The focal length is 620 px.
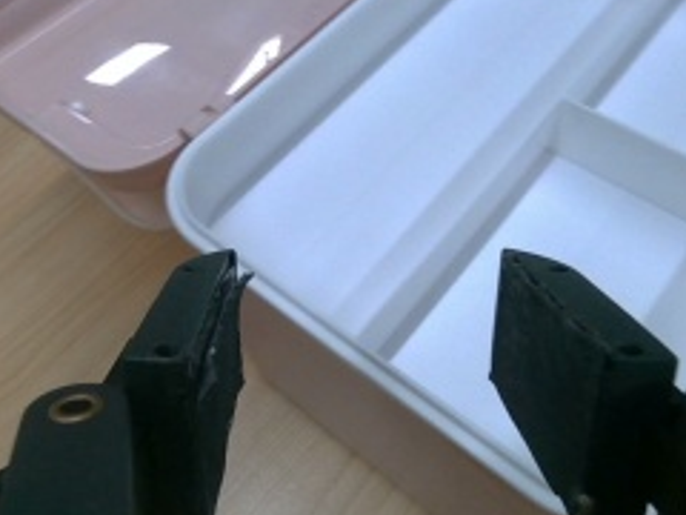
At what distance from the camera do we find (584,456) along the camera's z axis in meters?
0.077

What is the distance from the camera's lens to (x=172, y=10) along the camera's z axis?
0.967 ft

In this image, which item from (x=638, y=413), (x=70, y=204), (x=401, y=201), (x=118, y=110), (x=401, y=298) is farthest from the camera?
(x=70, y=204)

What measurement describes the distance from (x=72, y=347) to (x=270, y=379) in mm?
102

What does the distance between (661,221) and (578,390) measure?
145 mm

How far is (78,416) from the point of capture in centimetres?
6.5

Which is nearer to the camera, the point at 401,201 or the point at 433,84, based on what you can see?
the point at 401,201

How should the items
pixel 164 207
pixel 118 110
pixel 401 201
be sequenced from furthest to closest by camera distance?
pixel 118 110 > pixel 164 207 > pixel 401 201

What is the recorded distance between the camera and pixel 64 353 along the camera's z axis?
292mm

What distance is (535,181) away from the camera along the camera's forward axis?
0.210m

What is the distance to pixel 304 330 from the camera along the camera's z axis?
0.161 metres

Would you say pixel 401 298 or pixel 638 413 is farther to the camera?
pixel 401 298

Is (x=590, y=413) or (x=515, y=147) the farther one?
(x=515, y=147)

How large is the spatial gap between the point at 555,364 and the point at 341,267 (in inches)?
4.55

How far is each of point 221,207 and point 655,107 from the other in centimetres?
15.6

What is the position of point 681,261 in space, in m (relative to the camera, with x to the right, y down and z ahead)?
(0.102, 0.001, 0.194)

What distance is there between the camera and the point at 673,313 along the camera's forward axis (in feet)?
0.605

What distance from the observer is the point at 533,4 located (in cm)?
25.3

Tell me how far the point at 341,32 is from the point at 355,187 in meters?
0.056

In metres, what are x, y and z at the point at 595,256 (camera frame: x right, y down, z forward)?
(0.077, 0.000, 0.196)

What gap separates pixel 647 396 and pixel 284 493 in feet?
0.696

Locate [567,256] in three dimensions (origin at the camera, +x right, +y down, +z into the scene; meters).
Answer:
(0.069, 0.000, 0.196)

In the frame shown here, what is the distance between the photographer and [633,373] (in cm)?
7.1
